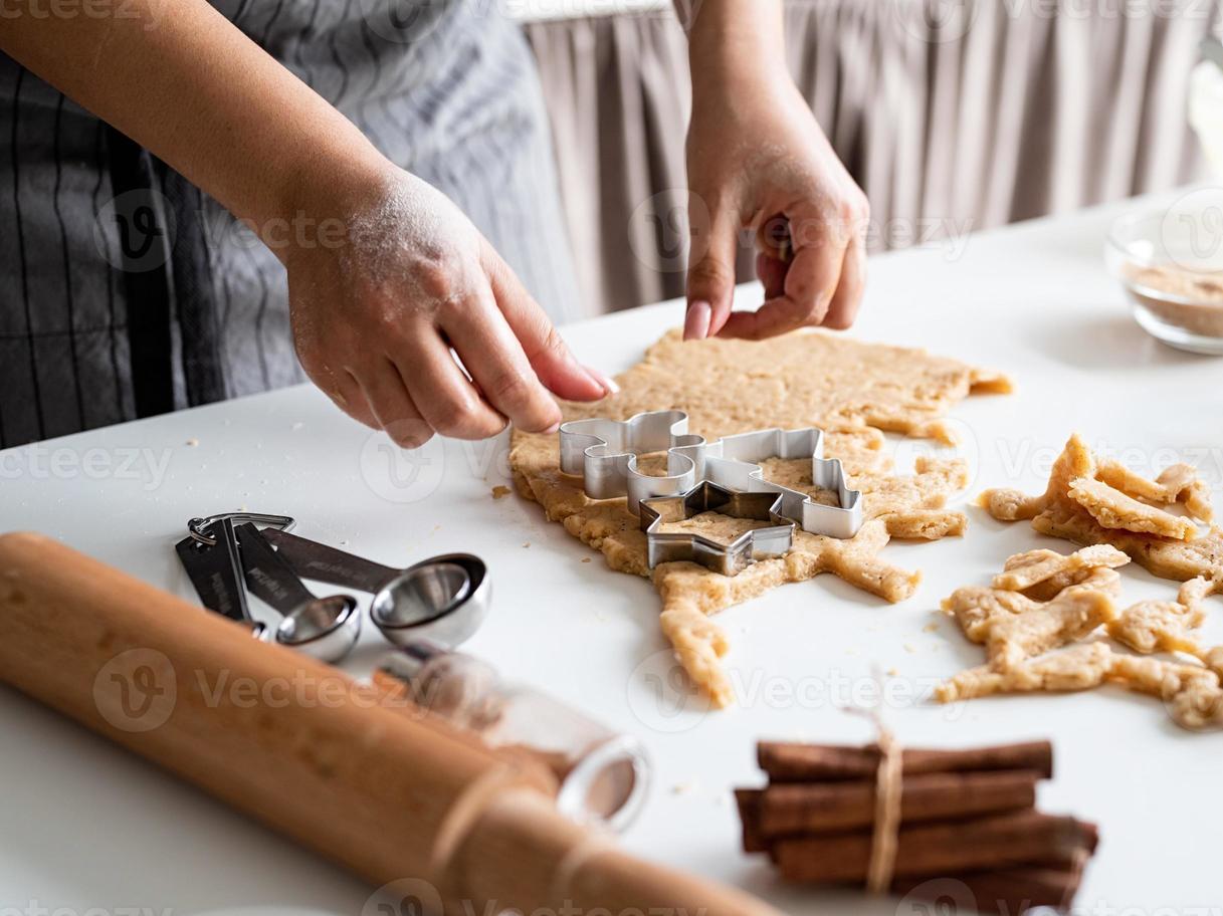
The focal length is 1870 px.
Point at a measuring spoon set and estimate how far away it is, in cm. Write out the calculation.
Pixel: (340, 616)
Endpoints: (175, 550), (484, 616)
Span in pixels = sqrt((484 - 175)^2 + (616 - 550)^2) = 316 px
Actual span: about 9.9 cm
Distance = focal length * actual span / span in pixels = 1870 * 9.9 / 316 = 58.6 cm
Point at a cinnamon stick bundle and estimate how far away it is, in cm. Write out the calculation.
Pixel: (932, 824)
Endpoints: (734, 794), (1094, 848)
Span in pixels = sqrt((1094 - 734)^2 + (848 - 794)^2) = 364 px
Actual span: about 9.5 cm
Distance = focal length * actual span / span in pixels = 1870 * 9.5 / 364 = 48.8 cm
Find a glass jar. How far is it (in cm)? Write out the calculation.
Pixel: (531, 726)
Endpoints: (394, 656), (642, 797)
Span in pixels = sqrt((642 - 394)^2 + (797 - 656)^2) = 285 px
Actual span: about 7.8 cm
Distance = focal length * actual span / span in pixels = 1870 * 7.8 / 285 = 51.2 cm
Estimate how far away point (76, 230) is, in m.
0.78
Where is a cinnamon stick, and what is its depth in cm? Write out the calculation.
Pixel: (940, 846)
Endpoints: (777, 864), (1095, 831)
Span in pixels = sqrt((1095 - 777)^2 + (864 - 831)^2) = 320 px
Actual span: about 8.3 cm
Distance = focal length * actual span / span in pixels = 1870 * 8.3 / 320 = 48.5 cm
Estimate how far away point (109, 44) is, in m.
0.64
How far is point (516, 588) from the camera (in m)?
0.62
